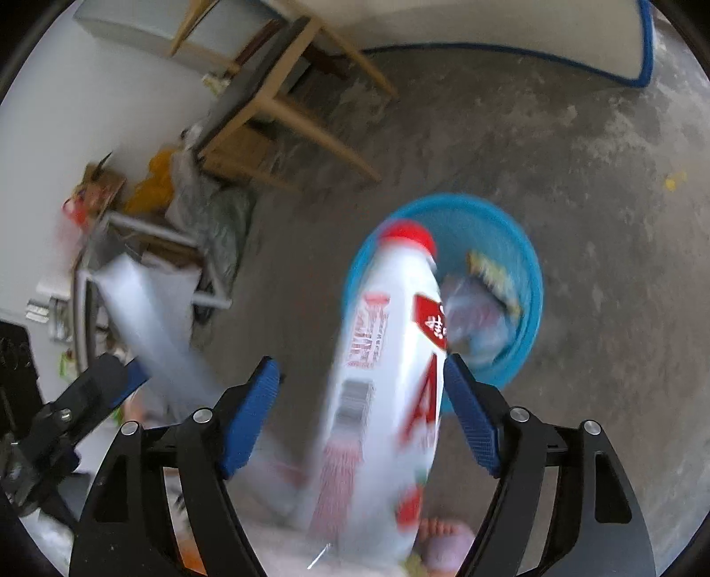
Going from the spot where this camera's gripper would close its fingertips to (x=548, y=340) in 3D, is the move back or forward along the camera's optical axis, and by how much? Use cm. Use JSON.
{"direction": "forward", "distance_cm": 24.3}

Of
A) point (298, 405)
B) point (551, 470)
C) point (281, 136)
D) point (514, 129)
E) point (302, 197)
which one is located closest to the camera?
point (551, 470)

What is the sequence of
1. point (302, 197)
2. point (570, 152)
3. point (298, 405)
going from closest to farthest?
point (570, 152)
point (298, 405)
point (302, 197)

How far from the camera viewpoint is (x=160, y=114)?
3.884 ft

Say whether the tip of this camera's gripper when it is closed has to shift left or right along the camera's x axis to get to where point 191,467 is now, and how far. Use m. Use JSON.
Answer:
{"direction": "left", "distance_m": 0.041}

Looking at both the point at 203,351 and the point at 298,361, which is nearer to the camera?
the point at 298,361

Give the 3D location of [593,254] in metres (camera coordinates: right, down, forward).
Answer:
(0.395, -0.062, 0.338)

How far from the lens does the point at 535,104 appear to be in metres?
0.416

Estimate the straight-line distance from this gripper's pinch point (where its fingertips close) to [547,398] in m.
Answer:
0.407

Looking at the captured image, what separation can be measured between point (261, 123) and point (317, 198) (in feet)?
2.709

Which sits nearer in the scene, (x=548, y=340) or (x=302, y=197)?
(x=548, y=340)

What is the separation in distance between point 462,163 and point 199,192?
3.710 ft

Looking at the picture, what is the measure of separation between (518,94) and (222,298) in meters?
1.193

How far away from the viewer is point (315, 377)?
66.9 cm

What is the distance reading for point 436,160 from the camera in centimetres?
56.2

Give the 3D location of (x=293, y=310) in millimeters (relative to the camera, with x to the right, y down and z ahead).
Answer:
(-192, 57, 763)

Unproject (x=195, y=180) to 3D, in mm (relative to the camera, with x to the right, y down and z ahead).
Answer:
(-765, -510, 1031)

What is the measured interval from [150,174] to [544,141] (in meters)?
1.882

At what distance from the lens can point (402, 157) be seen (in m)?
0.625

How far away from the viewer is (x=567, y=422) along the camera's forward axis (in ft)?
1.049

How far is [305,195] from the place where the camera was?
84.3 centimetres

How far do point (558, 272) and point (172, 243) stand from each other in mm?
1790

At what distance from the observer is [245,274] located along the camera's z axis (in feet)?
3.249

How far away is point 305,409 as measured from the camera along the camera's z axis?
2.204ft

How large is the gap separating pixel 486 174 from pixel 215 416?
0.581m

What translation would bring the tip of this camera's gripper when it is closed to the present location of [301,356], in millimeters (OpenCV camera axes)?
(-160, 140, 582)
